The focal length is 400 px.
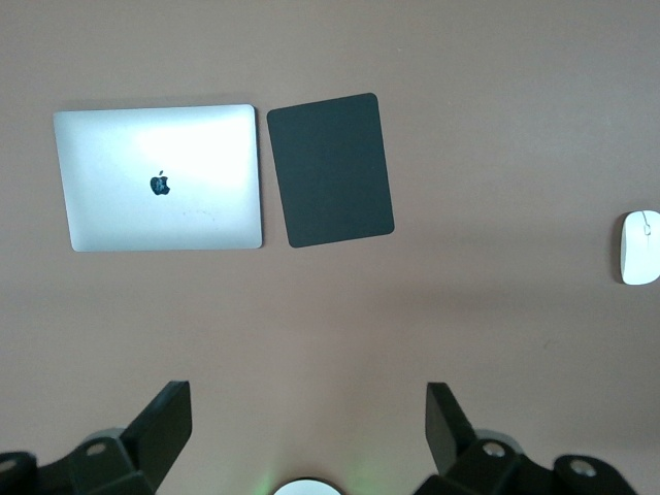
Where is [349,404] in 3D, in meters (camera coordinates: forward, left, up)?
(0.665, -0.026, -0.255)

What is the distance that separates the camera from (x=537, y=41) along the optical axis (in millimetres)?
558

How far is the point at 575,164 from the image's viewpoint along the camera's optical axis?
1.923 feet

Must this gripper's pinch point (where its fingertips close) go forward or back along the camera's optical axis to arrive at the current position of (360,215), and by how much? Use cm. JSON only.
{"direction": "forward", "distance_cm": 44.3}

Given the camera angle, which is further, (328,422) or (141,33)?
(328,422)

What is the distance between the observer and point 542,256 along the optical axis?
0.61m

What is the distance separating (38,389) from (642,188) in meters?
1.02

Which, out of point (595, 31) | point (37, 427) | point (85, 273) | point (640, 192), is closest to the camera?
point (595, 31)

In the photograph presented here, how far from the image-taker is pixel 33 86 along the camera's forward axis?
589 mm

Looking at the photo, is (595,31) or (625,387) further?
(625,387)

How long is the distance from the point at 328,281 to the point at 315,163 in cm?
18.1

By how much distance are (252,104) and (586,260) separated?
55.8 centimetres

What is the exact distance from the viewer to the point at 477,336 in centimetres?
63.7

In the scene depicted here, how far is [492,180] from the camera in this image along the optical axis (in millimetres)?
594

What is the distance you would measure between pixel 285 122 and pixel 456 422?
53.5 cm

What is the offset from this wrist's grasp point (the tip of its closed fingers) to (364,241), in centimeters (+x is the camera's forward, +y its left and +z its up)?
(45.1, -5.8, 7.8)

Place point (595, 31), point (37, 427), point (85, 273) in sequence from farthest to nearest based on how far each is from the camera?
point (37, 427), point (85, 273), point (595, 31)

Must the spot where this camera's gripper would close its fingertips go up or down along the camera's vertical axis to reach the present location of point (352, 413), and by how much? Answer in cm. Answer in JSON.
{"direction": "down", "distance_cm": 20.7}

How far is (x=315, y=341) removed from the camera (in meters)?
0.65

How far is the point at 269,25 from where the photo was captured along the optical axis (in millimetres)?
565

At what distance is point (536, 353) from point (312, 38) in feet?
1.94

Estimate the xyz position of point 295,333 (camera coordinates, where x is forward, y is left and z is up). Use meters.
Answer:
(0.646, 0.061, -0.132)

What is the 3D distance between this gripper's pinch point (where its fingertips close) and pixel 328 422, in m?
0.56

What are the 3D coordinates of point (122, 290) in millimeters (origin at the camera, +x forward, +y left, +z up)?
(641, 341, -62)

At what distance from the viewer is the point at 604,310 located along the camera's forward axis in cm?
62.4

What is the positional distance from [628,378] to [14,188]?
1022 millimetres

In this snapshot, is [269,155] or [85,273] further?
[85,273]
